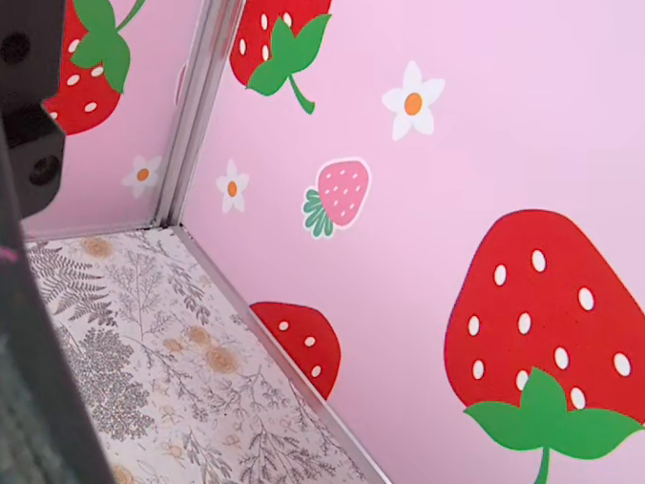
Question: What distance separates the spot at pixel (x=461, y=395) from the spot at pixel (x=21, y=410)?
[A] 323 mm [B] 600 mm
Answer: [B]

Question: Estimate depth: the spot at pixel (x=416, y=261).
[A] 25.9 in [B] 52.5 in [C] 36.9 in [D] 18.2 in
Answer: [A]

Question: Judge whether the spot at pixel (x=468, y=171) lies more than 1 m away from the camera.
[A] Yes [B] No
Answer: [B]

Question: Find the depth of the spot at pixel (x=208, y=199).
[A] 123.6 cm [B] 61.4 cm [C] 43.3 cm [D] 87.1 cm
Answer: [D]

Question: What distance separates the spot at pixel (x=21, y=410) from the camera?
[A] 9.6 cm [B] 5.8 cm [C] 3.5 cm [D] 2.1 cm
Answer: [B]

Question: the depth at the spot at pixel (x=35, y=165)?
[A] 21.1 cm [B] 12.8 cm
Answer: [B]

